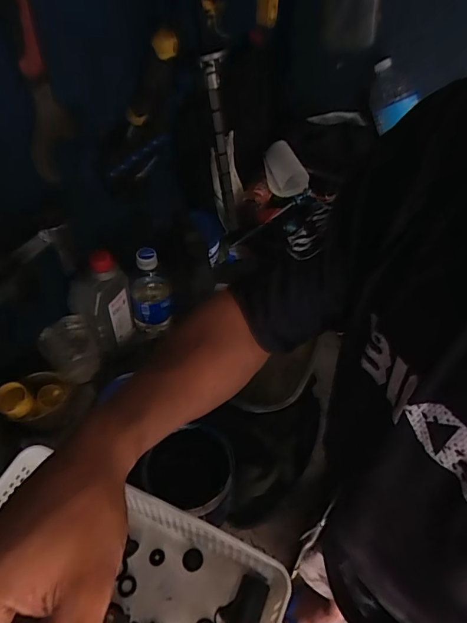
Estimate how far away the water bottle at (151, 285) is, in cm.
66.7
